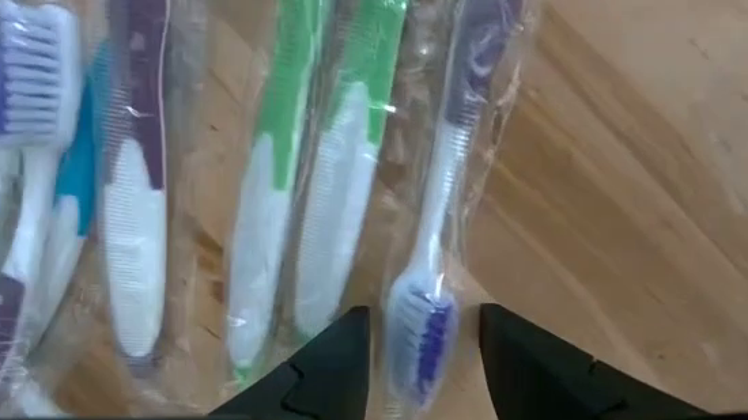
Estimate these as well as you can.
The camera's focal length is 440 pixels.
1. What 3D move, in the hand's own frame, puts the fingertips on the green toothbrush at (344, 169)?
left: 2.1 centimetres / up: 3.7 centimetres / back: 0.1 centimetres
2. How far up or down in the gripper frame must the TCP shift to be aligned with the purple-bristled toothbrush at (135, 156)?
up: 3.9 centimetres
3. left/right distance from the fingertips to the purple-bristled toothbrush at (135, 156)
left: 6.9 centimetres
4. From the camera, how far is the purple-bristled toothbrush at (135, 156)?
~9.9 centimetres
